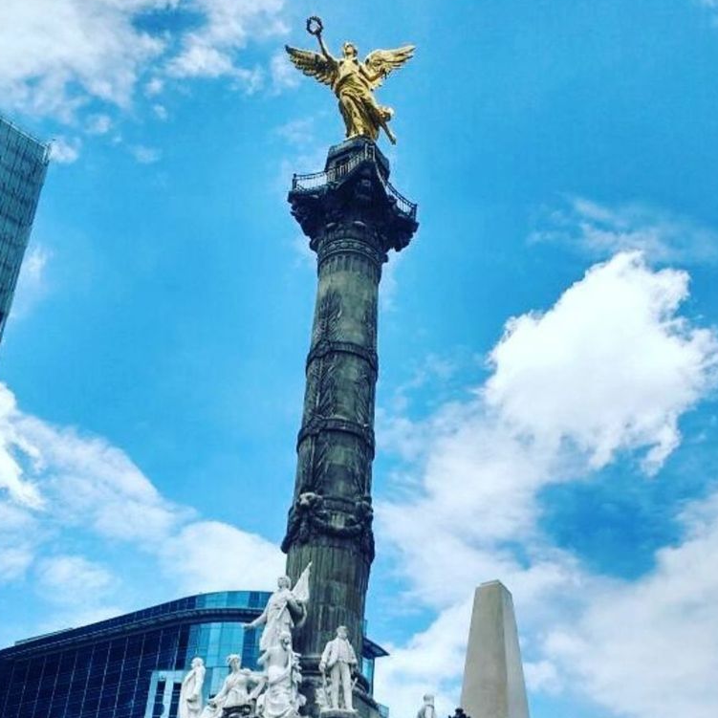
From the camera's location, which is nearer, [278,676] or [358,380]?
[278,676]

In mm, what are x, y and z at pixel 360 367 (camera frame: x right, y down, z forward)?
(61, 257, 35110)

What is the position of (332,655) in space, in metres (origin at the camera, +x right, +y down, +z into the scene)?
(-0.65, 7.20, 28.57)

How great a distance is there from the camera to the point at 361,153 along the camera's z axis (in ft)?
126

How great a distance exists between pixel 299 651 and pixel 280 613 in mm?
1367

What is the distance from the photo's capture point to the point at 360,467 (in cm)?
3330

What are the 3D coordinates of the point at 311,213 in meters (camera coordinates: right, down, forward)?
(-1.54, -4.70, 38.53)

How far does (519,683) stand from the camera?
12111 mm

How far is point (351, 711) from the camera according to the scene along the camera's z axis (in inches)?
1079

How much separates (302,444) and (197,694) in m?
7.59

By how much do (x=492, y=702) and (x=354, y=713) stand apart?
53.7 ft

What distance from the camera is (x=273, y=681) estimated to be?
93.2ft

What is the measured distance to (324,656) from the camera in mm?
28684

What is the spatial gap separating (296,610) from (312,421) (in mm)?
6148

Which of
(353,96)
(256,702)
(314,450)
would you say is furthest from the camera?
(353,96)

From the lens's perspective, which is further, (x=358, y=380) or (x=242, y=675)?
(x=358, y=380)

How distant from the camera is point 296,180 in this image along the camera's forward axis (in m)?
39.2

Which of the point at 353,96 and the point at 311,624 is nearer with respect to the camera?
the point at 311,624

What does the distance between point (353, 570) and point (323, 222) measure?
482 inches

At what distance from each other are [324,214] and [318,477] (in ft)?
31.7

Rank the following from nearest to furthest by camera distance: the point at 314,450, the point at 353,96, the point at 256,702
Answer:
the point at 256,702
the point at 314,450
the point at 353,96

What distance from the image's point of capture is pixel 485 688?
11.9m

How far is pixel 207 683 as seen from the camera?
79351 mm
